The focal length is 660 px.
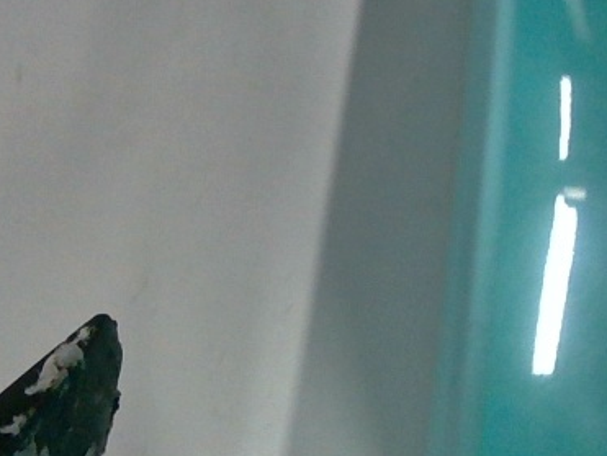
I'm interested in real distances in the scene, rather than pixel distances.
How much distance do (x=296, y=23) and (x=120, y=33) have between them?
6.4 cm

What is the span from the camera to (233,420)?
0.195 metres

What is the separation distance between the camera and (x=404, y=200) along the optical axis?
0.214 metres

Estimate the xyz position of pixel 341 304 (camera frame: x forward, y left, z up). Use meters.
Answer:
(0.204, -0.011, -0.024)

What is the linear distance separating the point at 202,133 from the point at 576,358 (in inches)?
5.46

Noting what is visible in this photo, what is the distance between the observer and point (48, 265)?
0.698ft

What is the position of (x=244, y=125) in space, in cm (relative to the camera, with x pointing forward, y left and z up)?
(22.5, 2.0, 3.5)

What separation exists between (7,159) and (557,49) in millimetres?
192

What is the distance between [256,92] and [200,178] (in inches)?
1.45

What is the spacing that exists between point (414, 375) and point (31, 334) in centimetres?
11.6

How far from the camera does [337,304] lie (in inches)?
8.04

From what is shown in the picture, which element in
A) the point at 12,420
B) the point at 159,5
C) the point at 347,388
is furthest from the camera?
the point at 159,5

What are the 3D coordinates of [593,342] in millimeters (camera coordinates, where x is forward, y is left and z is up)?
(195, -86, -34)

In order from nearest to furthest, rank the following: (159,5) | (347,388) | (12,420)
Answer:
(12,420), (347,388), (159,5)

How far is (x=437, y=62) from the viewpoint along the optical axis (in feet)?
0.755

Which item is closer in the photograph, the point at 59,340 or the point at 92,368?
the point at 92,368

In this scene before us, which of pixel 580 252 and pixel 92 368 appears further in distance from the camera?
pixel 580 252

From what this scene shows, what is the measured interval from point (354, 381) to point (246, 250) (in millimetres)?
52

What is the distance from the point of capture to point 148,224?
0.707ft

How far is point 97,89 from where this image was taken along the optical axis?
232 millimetres

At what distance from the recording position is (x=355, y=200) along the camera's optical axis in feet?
0.705

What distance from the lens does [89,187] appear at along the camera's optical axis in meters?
0.220
